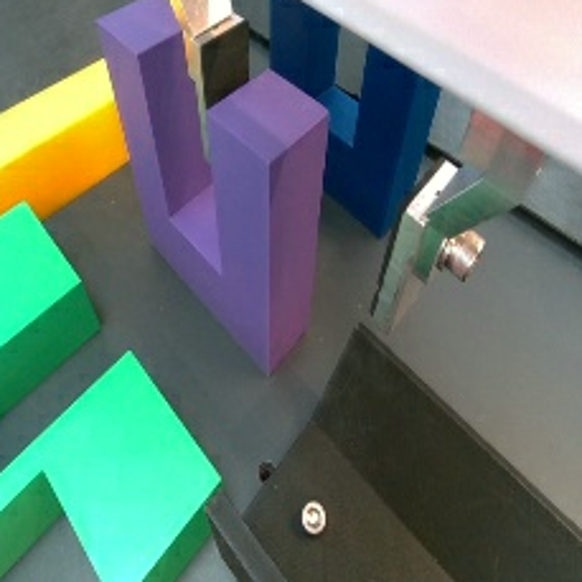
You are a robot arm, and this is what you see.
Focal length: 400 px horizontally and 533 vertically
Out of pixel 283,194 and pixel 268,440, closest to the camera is pixel 283,194.
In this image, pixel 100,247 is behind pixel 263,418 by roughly 1.8 in.
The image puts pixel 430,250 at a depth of 4.5 in.
